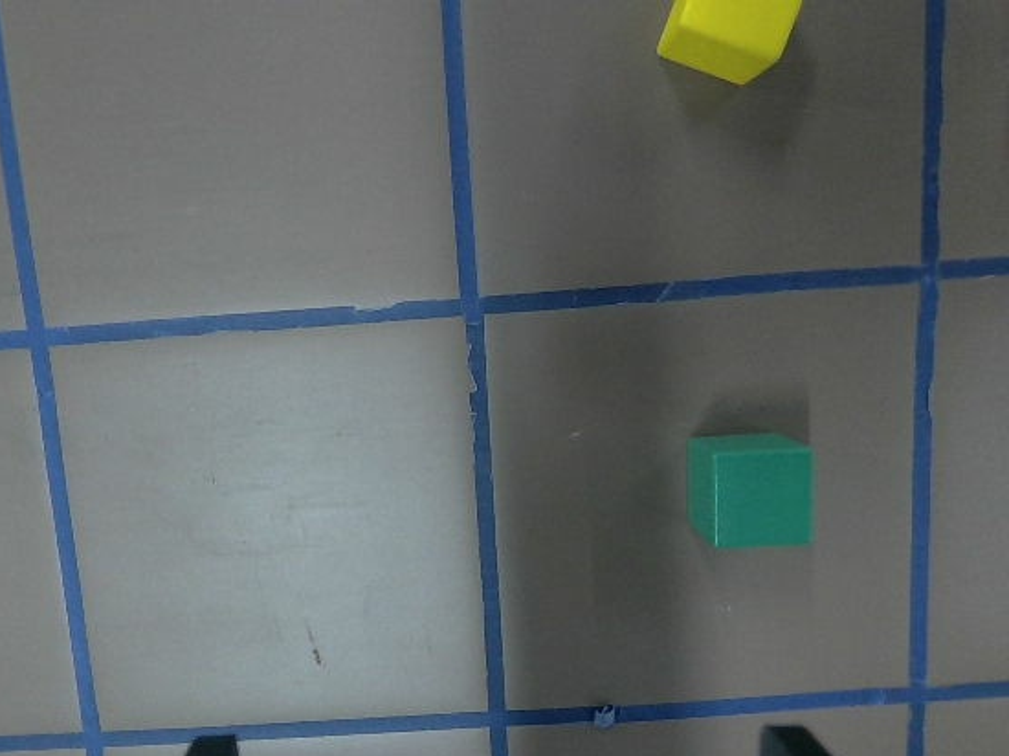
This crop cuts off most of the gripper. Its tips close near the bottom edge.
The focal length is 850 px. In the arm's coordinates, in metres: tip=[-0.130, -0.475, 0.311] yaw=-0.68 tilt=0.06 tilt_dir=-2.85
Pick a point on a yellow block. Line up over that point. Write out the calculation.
Yellow block: at (725, 37)
Where the gripper would land: (469, 457)
Error right in the image ≈ 0.117 m
Error up in the image ≈ 0.203 m
Image right, in the arm's axes = (cos(yaw), sin(yaw)) = (cos(-0.68), sin(-0.68)) = (0.778, -0.629)
Image up, in the arm's axes = (-sin(yaw), cos(yaw)) = (0.629, 0.778)
Move = error right * image right + error up * image up = 0.117 * (0.778, -0.629) + 0.203 * (0.629, 0.778) = (0.219, 0.084) m
Goal = tip + move = (-0.130, -0.475) + (0.219, 0.084) = (0.089, -0.391) m
Length of the move = sqrt(0.219^2 + 0.084^2) = 0.235 m
Lined up already (within 0.02 m)? 0.235 >= 0.02, so no
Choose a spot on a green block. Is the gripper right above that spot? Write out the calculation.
Green block: at (749, 481)
Where the gripper would land: (469, 457)
Error right in the image ≈ 0.139 m
Error up in the image ≈ -0.005 m
Image right, in the arm's axes = (cos(yaw), sin(yaw)) = (cos(-0.68), sin(-0.68)) = (0.778, -0.629)
Image up, in the arm's axes = (-sin(yaw), cos(yaw)) = (0.629, 0.778)
Move = error right * image right + error up * image up = 0.139 * (0.778, -0.629) + (-0.005) * (0.629, 0.778) = (0.105, -0.091) m
Goal = tip + move = (-0.130, -0.475) + (0.105, -0.091) = (-0.025, -0.566) m
Length of the move = sqrt(0.105^2 + (-0.091)^2) = 0.139 m
Lined up (within 0.02 m)? 0.139 >= 0.02, so no
